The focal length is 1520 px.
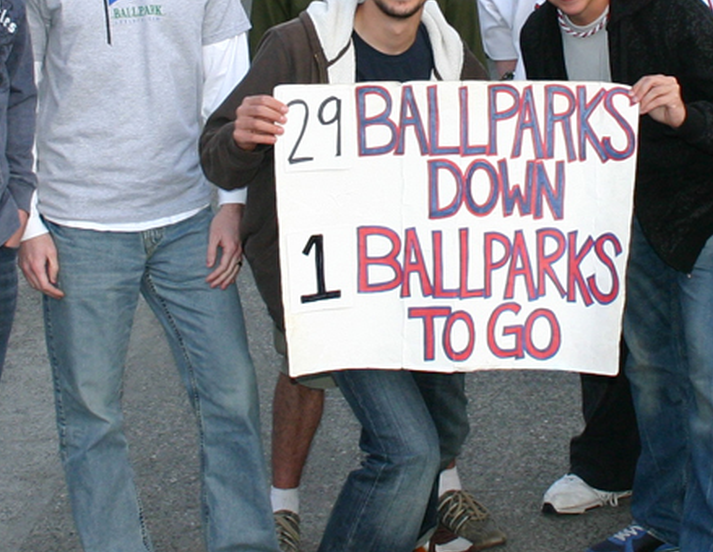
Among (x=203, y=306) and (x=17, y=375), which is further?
(x=17, y=375)

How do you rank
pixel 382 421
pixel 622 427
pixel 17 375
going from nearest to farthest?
pixel 382 421 < pixel 622 427 < pixel 17 375

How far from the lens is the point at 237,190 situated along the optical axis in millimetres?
3745

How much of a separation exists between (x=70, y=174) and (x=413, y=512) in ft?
3.86

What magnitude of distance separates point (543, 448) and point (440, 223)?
5.87ft

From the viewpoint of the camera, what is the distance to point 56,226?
3796 millimetres

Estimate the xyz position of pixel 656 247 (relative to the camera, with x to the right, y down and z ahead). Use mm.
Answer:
(739, -69, 3725)

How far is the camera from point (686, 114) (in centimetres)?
348

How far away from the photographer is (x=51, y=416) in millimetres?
5711

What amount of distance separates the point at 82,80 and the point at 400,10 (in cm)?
83

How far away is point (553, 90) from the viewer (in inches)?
139

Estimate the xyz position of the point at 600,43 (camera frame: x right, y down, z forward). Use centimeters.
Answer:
(61, -58, 374)

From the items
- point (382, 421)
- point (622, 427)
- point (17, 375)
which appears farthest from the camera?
point (17, 375)

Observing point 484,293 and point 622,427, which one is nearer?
point 484,293

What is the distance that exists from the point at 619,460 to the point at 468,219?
1369mm

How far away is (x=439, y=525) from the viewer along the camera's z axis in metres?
4.40

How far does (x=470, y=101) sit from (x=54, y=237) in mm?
1094

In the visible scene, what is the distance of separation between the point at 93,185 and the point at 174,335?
462 millimetres

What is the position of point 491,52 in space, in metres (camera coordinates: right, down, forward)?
(0.40, -0.66, 4.43)

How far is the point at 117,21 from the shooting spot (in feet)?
12.2

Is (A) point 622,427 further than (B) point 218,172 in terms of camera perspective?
Yes

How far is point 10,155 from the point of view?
3.64 meters

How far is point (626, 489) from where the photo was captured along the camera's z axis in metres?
4.68
